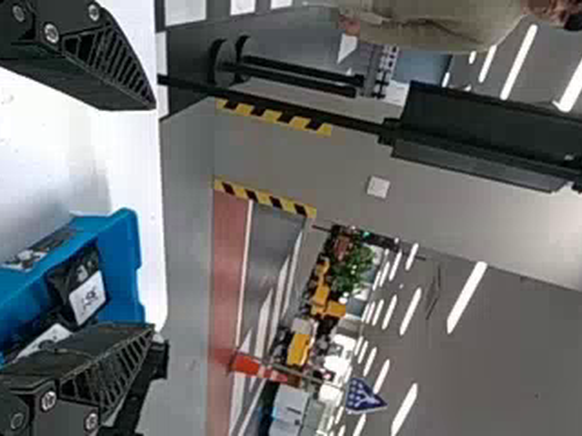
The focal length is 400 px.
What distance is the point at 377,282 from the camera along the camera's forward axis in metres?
10.002

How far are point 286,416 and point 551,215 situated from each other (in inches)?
314.67

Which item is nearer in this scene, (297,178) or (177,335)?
(297,178)

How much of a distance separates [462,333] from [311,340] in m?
5.264

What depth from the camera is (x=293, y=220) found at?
6323 mm

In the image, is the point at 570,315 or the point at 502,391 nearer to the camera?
the point at 570,315

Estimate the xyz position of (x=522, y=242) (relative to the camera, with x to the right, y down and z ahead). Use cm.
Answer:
(143.4, 15.2, 240.2)

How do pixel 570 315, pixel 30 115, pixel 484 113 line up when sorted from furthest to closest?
pixel 570 315 → pixel 484 113 → pixel 30 115

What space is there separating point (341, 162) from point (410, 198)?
0.499 m

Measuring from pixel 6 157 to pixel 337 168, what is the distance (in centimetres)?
223.8

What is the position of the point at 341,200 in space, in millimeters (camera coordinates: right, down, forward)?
(340, -117, 2662)

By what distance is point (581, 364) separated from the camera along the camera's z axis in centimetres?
239.5

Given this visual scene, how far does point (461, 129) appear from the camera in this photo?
61.58 inches

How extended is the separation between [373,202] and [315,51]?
2.929 metres

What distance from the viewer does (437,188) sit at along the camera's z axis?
2.420 m

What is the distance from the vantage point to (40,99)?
443 millimetres

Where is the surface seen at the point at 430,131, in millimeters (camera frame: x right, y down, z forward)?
(566, -352, 1589)

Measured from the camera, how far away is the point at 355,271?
33.377ft

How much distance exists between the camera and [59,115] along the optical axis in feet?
1.557

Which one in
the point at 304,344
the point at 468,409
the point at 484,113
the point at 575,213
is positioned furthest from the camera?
the point at 304,344

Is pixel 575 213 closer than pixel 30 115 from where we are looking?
No

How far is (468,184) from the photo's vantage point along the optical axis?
2349mm

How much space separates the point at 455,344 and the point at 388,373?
11.115ft
